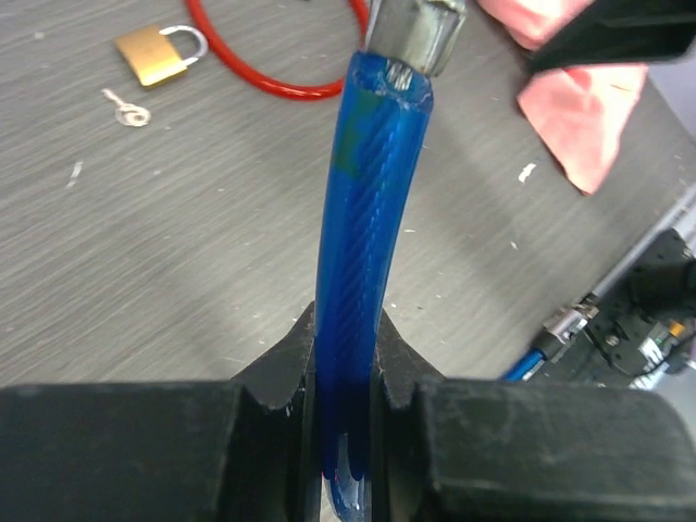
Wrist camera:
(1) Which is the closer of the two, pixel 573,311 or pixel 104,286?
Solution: pixel 104,286
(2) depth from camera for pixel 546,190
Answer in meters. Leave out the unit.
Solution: 0.491
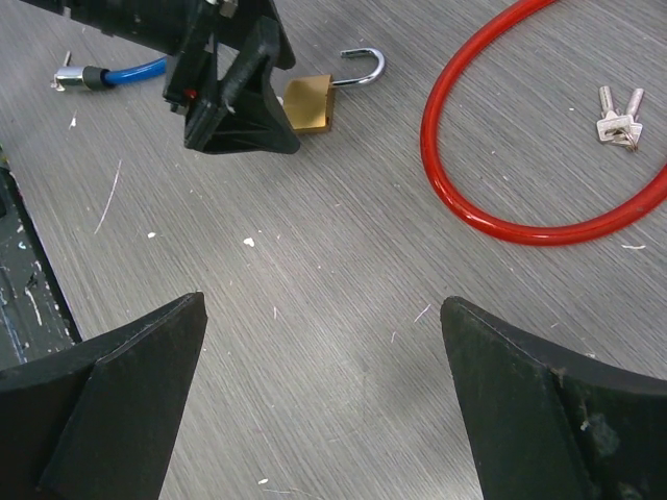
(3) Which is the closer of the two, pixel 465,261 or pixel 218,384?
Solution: pixel 465,261
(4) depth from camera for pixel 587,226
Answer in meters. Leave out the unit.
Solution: 0.256
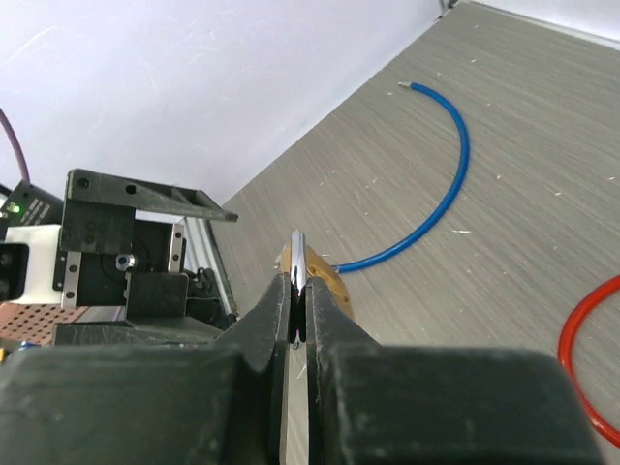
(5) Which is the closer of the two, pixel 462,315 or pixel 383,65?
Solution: pixel 462,315
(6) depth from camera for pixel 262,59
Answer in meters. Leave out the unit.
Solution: 0.764
